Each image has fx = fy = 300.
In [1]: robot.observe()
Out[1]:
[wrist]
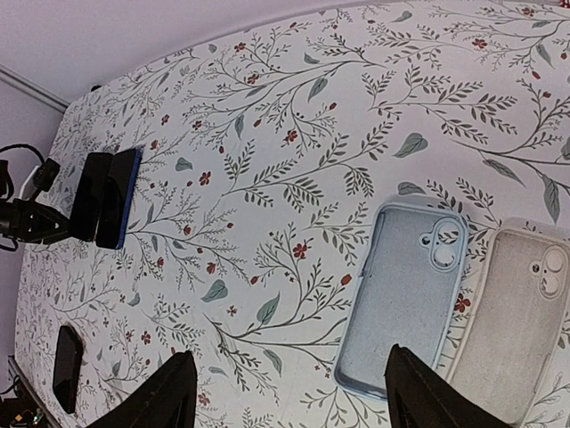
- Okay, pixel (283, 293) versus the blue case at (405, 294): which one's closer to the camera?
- The blue case at (405, 294).
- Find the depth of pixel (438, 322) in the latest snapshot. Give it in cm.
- 19.2 centimeters.
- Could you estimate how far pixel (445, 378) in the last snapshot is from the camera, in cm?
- 18.1 centimeters.
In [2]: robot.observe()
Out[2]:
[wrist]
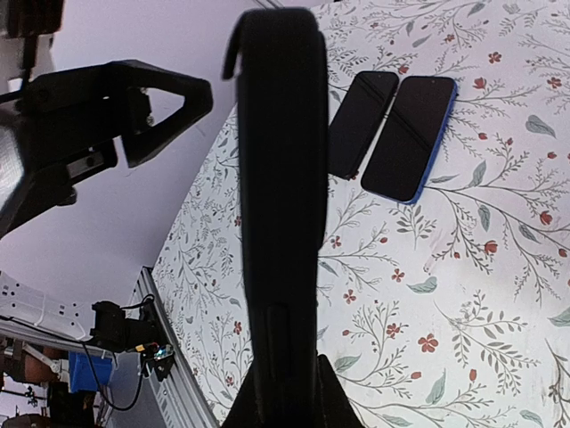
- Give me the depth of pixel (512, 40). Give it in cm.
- 22.7 centimeters.
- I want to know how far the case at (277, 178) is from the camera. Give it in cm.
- 4.2 centimeters.
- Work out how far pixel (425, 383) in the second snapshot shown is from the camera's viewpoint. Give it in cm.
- 20.5 centimeters.
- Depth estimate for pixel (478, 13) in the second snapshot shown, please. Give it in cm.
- 26.5 centimeters.
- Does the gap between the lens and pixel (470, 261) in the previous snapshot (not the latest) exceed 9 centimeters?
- Yes.
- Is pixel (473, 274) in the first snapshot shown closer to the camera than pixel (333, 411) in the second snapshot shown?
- No.
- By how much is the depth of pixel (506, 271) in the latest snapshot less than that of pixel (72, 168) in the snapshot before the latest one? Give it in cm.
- 32.2 centimeters.
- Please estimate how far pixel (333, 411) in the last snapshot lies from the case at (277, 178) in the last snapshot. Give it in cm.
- 5.6 centimeters.
